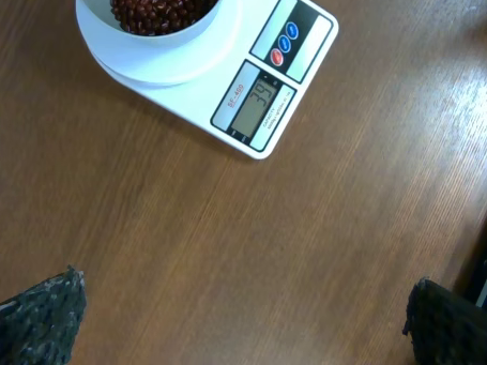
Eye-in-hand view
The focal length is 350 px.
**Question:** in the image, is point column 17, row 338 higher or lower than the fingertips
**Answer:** lower

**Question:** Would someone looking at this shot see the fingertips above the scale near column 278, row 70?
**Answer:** no

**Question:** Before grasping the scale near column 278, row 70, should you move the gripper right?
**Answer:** yes

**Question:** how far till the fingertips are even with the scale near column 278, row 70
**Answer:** 25.8 cm

